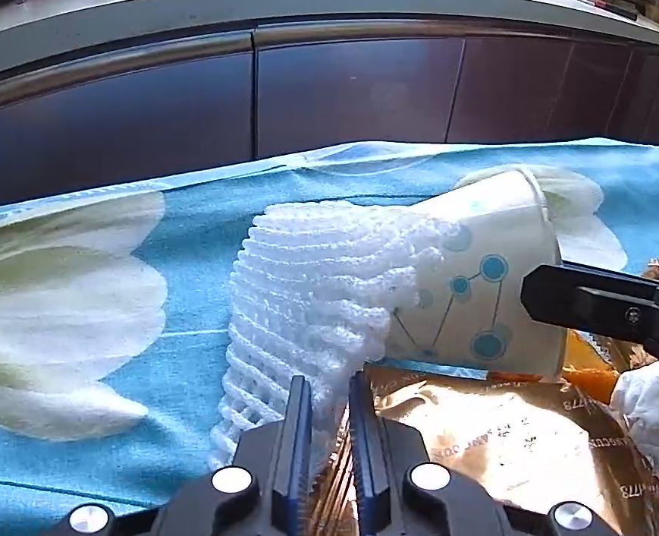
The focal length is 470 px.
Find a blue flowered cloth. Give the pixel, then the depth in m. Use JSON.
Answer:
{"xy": [18, 463], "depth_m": 0.131}

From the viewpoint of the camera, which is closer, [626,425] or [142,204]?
[626,425]

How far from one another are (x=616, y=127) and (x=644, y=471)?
1.265m

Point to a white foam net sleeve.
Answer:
[314,281]

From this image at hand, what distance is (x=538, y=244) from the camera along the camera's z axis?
13.9cm

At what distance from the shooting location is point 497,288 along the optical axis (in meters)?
0.141

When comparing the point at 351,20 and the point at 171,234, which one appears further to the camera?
the point at 351,20

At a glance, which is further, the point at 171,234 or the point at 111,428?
the point at 171,234

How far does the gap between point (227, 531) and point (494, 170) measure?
27.5 cm

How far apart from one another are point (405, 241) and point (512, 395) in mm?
65

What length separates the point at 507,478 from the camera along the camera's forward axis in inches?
4.89

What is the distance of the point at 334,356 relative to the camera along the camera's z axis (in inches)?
4.92

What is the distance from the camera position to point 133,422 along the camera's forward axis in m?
0.154

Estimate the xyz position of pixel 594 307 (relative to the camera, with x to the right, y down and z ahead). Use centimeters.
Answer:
(7.7, 1.1, 12.0)

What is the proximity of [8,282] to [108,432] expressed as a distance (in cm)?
10.4

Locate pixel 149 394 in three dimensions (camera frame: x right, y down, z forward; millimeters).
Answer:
(-69, 48, 164)

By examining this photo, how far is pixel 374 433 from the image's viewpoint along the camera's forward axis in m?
0.093

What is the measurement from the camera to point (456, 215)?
14.6cm

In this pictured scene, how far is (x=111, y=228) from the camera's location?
223 millimetres
